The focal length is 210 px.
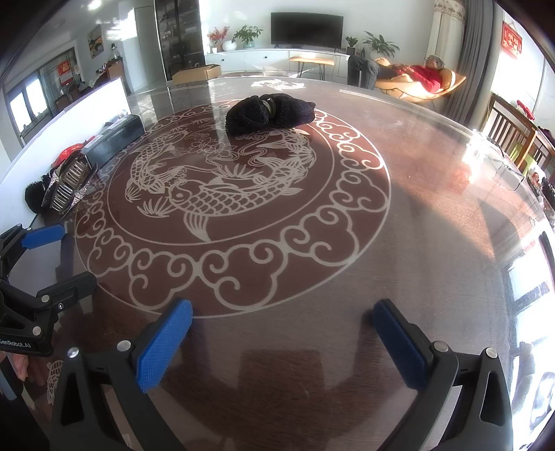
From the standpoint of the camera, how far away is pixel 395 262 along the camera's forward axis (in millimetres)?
129

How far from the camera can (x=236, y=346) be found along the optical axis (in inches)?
3.98

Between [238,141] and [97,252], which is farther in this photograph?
[238,141]

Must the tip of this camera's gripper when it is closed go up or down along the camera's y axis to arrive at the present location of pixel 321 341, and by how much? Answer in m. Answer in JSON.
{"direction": "down", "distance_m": 0.018}

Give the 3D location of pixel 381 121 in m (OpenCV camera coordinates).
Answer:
(0.149, -0.173, 0.259)

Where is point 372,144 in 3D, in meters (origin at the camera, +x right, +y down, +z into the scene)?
(0.105, -0.108, 0.214)

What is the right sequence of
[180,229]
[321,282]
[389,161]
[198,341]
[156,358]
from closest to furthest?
1. [156,358]
2. [198,341]
3. [321,282]
4. [180,229]
5. [389,161]

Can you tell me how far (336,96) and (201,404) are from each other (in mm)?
438

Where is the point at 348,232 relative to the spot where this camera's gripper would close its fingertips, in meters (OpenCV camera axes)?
(0.045, -0.040, 0.014)

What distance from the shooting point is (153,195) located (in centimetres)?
16.6

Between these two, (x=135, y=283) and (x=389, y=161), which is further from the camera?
(x=389, y=161)

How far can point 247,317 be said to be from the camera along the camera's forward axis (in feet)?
0.362

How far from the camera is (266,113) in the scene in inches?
7.61

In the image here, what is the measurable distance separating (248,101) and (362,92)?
1.037 feet

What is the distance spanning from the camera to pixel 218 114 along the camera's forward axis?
0.262 meters

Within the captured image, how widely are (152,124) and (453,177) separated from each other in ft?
1.455

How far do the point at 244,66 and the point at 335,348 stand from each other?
3.079m

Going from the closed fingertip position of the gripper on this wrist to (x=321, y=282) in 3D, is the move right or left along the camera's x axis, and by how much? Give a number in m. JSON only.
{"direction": "right", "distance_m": 0.023}

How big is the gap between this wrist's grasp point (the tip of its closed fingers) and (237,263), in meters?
0.035

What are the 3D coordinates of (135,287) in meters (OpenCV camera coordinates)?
(-0.099, 0.033, 0.117)

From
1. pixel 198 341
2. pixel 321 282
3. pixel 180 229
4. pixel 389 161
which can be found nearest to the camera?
pixel 198 341

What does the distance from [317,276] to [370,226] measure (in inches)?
2.29

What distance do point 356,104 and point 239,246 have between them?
325 millimetres

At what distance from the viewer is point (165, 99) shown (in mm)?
352

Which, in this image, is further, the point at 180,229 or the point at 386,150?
the point at 386,150

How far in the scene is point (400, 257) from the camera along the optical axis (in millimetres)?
131

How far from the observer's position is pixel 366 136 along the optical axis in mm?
225
